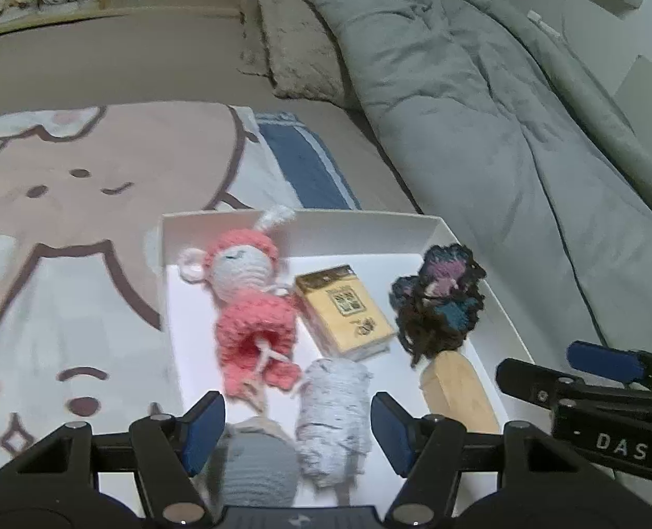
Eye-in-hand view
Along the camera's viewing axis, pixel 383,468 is 23.3 cm out.
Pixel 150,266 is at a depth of 29.6 cm.
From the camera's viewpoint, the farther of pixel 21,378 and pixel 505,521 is pixel 21,378.
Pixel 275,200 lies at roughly 37.7 cm from the camera.
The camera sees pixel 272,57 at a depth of 61.8 cm.
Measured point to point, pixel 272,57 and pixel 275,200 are 39.3 cm apart.
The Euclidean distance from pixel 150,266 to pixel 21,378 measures 14.0 cm.
